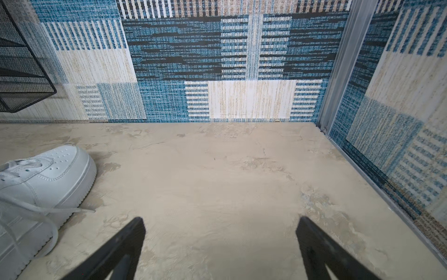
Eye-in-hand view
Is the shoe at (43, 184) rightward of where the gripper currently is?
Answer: no
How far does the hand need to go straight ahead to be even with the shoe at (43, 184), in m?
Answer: 0.109 metres
